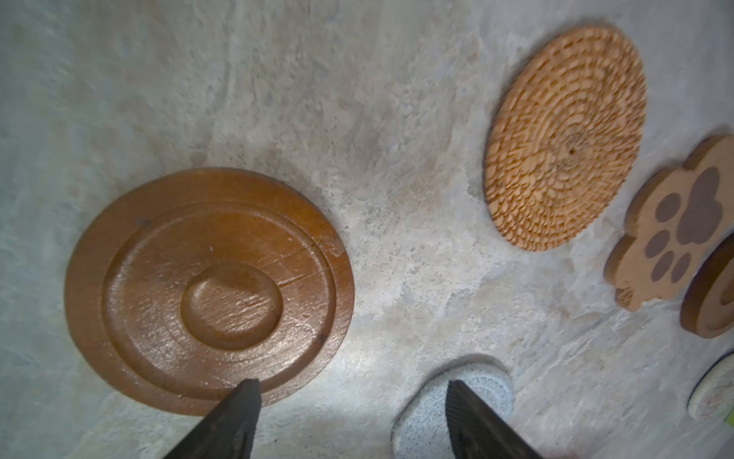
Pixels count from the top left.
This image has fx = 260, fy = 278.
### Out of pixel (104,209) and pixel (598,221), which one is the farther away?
pixel (598,221)

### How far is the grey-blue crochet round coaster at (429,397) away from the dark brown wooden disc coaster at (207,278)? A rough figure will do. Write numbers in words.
one hundred fifty-four millimetres

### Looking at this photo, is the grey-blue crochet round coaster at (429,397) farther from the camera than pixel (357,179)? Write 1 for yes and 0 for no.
1

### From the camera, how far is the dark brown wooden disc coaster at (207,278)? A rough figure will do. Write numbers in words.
one hundred ten millimetres

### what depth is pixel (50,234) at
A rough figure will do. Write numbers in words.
ninety-five millimetres

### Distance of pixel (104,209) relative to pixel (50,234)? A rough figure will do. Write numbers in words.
twenty millimetres

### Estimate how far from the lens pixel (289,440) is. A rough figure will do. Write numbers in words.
one hundred sixty-two millimetres

